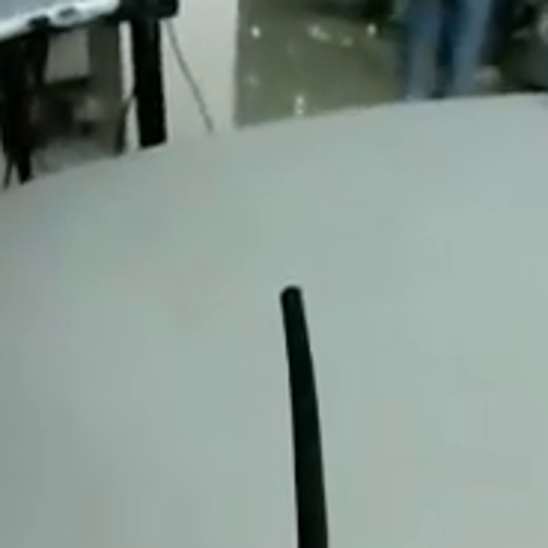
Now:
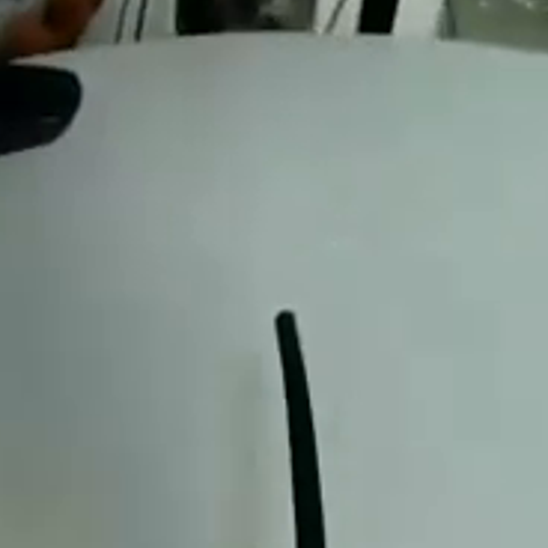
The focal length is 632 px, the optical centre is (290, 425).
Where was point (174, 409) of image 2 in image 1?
[39, 423]
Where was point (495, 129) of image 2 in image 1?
[227, 201]
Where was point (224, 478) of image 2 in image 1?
[72, 449]
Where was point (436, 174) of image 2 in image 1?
[181, 248]
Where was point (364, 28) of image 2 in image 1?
[142, 138]
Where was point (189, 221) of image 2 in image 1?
[29, 321]
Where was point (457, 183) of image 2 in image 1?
[196, 249]
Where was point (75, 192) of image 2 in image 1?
out of view
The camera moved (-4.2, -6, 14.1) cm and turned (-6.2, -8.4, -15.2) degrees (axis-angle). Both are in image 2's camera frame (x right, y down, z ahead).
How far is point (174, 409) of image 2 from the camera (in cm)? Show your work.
Match in image 1: (39, 423)
Lens distortion: too large to triangulate
Depth by eye: about 18.9 cm
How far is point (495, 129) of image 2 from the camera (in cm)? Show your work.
Match in image 1: (227, 201)
Lens distortion: too large to triangulate
Depth by eye: about 31.0 cm
